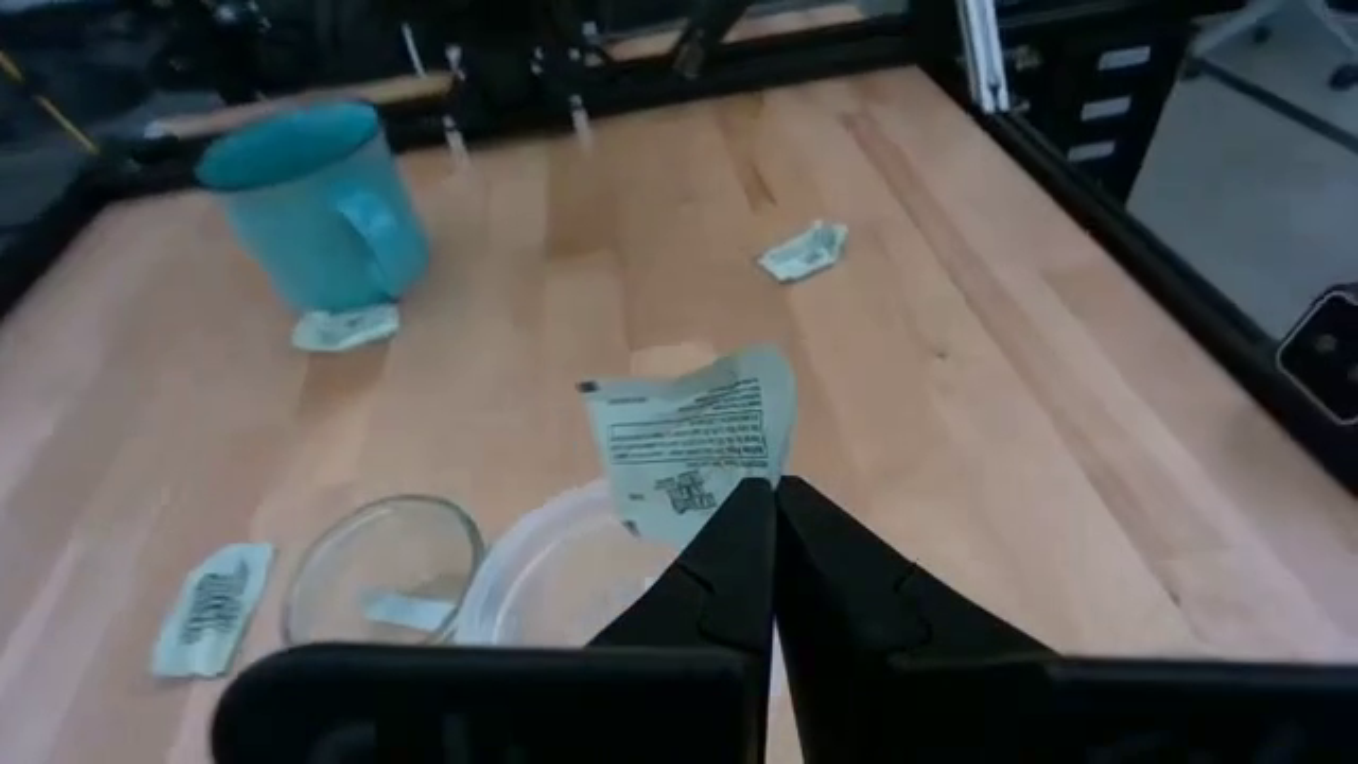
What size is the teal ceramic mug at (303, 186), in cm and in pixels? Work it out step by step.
True size ≈ 12.4 cm
Endpoints: (276, 117), (351, 309)
Apparent size = √((351 - 276)² + (309 - 117)²) = 206 px
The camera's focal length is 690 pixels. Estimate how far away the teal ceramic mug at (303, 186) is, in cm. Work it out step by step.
Distance from the camera = focal length × true size / apparent size = 690 × 12.4 / 206 = 41.5 cm
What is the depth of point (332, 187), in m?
0.37
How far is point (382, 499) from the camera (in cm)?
31.3
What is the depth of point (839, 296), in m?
0.39
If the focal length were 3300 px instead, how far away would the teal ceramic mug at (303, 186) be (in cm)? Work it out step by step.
Distance from the camera = focal length × true size / apparent size = 3300 × 12.4 / 206 = 198.6 cm
